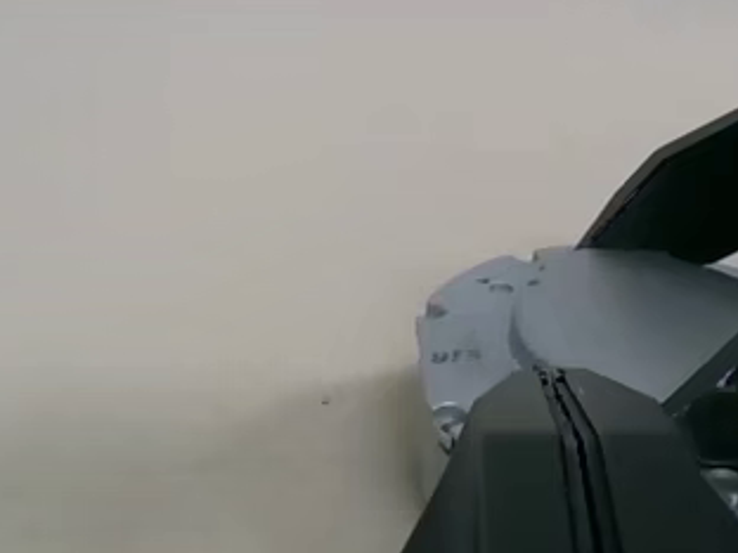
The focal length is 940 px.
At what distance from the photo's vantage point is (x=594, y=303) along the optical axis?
0.558ft

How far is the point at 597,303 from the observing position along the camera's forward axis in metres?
0.170

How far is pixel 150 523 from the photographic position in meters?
0.169

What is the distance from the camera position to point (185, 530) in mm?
168

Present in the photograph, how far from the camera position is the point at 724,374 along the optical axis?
12.4cm

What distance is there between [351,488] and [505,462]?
0.371 ft

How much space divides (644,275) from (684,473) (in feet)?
0.371

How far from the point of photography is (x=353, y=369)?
0.703ft

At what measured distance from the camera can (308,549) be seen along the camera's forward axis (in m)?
0.164

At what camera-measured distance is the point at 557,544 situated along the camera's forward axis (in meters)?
0.063

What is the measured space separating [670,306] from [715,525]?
10.7cm

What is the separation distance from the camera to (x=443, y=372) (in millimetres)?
165

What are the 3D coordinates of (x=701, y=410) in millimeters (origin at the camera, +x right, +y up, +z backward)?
(47, -19, -126)

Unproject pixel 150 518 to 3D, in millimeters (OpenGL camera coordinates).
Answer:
(-39, -44, -170)

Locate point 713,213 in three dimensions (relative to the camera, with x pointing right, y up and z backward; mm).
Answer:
(69, 13, -182)
